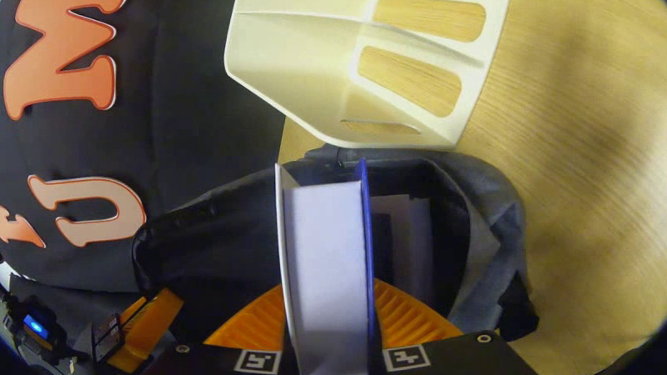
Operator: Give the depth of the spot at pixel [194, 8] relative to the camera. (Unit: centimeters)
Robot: approximately 33.1 centimeters
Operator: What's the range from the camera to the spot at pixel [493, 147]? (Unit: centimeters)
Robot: approximately 19.7 centimeters
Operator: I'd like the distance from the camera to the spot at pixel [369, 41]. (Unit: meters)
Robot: approximately 0.302 meters
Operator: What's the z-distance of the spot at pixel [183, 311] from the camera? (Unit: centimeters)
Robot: approximately 17.7 centimeters
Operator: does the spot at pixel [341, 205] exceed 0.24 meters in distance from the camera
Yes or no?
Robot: no
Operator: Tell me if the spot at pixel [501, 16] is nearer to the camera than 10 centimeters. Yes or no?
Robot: no
